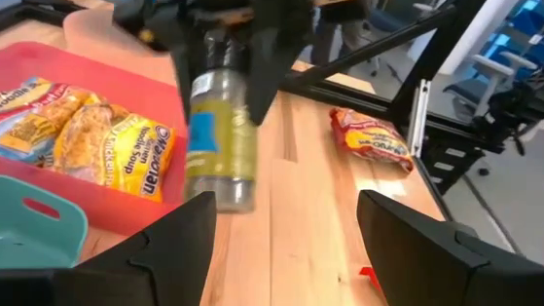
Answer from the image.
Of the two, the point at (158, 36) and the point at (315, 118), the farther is the point at (315, 118).
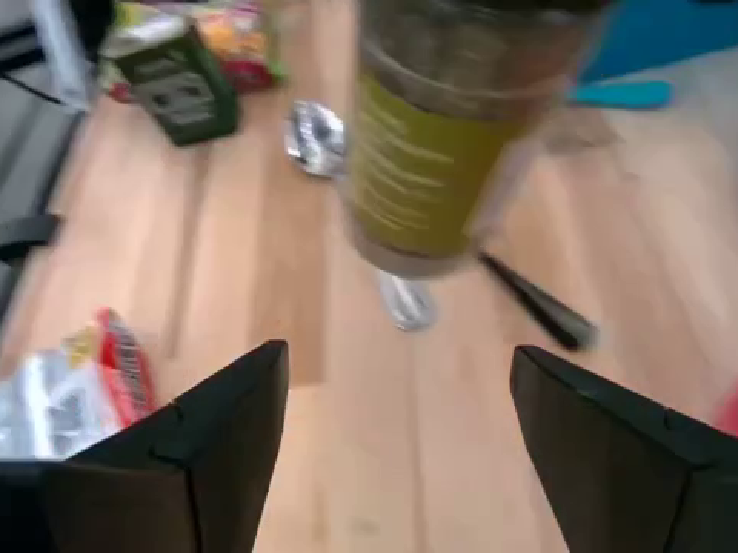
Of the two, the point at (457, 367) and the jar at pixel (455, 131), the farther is the point at (457, 367).
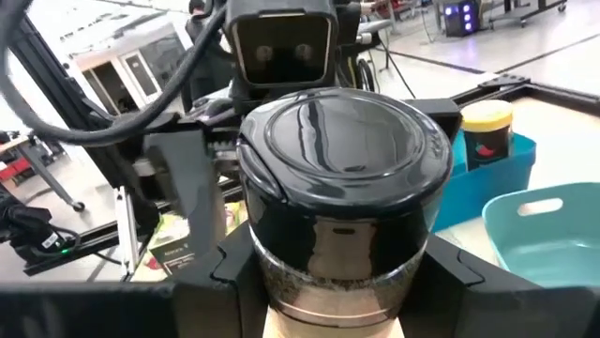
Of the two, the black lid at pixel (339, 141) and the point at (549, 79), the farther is the point at (549, 79).
